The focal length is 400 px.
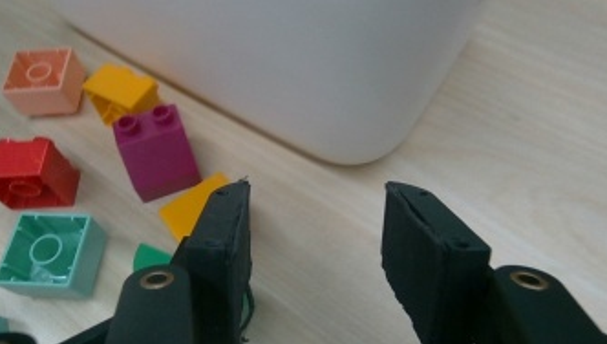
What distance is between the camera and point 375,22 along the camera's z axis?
0.404 feet

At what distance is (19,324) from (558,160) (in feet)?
0.901

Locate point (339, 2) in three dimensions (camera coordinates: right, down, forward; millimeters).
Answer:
(10, -50, 121)

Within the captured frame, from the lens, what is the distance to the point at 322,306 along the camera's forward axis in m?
0.172

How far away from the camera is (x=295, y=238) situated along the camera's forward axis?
0.188m

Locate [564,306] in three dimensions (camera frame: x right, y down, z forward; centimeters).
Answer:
(4.0, 2.1, 6.2)

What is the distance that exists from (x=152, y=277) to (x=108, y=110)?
0.165 metres

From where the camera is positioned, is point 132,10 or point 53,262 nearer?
point 53,262

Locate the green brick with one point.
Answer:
(150, 258)

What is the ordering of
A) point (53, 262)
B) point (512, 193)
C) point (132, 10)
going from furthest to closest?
point (512, 193) > point (132, 10) > point (53, 262)

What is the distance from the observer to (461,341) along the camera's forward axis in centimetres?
7.6

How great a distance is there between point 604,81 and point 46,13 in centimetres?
36.3

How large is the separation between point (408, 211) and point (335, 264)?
0.334ft

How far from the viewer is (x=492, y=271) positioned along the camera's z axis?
0.232 ft

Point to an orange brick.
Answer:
(191, 207)

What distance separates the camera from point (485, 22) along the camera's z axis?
0.908 feet

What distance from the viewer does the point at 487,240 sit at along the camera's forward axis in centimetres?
19.2

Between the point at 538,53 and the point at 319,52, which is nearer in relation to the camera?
the point at 319,52

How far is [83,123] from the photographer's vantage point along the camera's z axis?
0.717 feet
